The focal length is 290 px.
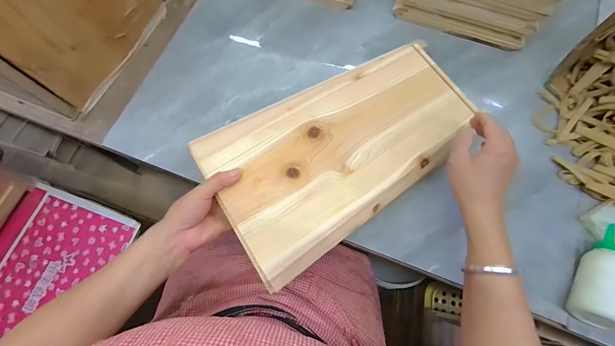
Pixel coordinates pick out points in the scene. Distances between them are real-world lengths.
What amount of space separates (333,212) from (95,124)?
1.604 feet

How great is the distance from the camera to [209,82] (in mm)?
550

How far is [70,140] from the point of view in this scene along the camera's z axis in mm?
985

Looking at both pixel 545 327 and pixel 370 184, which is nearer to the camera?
pixel 370 184

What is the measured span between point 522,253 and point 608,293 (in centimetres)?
10.0

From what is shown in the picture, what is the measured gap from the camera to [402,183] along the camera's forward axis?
1.437ft

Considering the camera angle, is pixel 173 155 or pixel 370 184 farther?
pixel 173 155

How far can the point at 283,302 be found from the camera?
434mm

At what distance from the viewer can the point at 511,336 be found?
0.29 metres

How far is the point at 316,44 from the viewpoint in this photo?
580 mm

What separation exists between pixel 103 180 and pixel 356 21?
113.0 centimetres

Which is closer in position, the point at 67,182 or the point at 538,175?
the point at 538,175

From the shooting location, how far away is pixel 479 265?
1.131ft

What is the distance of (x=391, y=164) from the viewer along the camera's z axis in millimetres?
437

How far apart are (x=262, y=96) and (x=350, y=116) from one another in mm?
185

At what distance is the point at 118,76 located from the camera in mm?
571

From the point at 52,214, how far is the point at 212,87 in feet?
1.91

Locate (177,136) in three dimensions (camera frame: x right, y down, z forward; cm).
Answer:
(-23.7, -6.7, 52.1)

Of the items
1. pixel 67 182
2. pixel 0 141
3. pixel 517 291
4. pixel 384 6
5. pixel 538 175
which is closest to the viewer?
pixel 517 291

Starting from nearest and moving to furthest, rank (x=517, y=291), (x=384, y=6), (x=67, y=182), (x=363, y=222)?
(x=517, y=291), (x=363, y=222), (x=384, y=6), (x=67, y=182)

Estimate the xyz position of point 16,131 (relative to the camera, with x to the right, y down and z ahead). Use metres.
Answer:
(-0.845, -0.121, 0.834)

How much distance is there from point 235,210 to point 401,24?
1.658ft

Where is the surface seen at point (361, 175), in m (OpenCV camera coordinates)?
(0.081, 0.004, 0.428)
